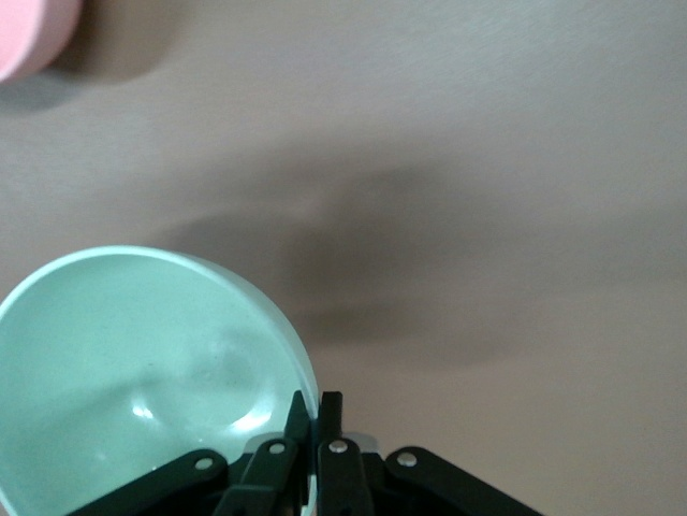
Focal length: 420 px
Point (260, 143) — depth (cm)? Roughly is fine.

24 cm

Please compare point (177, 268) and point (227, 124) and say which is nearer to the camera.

Point (177, 268)

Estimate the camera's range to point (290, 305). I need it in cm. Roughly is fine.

28 cm

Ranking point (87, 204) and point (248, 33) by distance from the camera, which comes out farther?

Point (87, 204)

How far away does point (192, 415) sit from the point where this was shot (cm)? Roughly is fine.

20 cm

